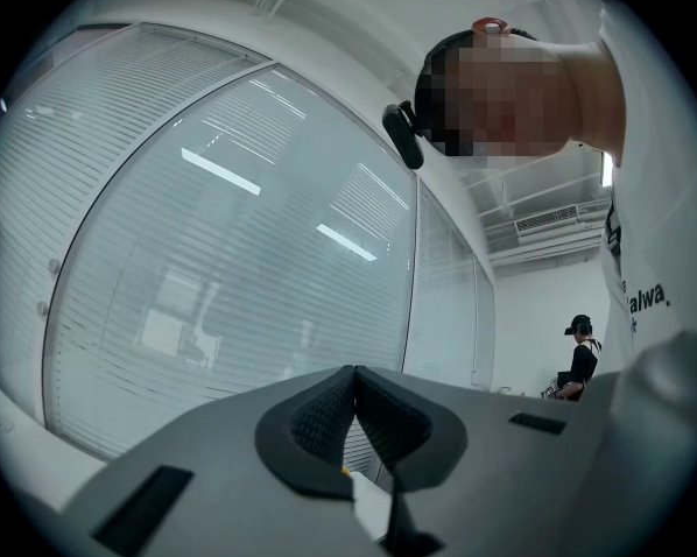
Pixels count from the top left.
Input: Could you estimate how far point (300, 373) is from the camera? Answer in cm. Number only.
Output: 41.7
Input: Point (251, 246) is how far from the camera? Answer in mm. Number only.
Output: 393
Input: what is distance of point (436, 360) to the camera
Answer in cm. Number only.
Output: 81.1
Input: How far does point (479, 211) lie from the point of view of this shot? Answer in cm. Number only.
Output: 210.5
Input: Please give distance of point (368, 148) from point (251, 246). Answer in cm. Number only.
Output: 75.5
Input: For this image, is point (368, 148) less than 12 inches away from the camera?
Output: no
